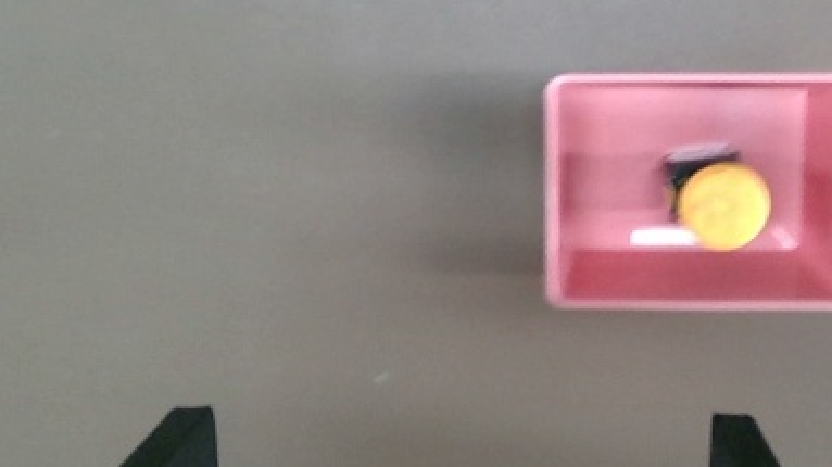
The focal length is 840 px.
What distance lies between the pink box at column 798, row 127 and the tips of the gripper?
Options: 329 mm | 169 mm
329 mm
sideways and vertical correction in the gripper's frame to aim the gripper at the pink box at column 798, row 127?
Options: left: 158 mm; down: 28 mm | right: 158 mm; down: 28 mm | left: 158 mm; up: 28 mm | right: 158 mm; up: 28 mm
right: 158 mm; up: 28 mm
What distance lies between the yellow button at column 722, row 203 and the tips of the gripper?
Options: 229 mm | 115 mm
229 mm
